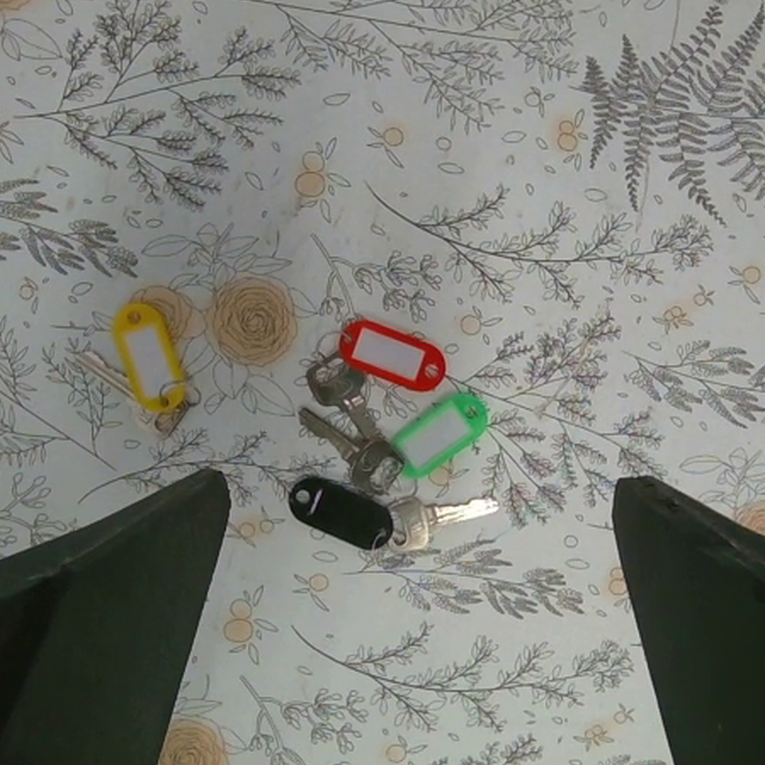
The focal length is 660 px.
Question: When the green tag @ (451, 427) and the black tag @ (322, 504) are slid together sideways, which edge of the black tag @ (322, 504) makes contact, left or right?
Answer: Right.

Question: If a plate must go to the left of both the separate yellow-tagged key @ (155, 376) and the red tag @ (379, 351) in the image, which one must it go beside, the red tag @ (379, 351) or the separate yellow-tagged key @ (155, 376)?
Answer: The separate yellow-tagged key.

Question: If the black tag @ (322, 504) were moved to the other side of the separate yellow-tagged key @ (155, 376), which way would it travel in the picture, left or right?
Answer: Left.

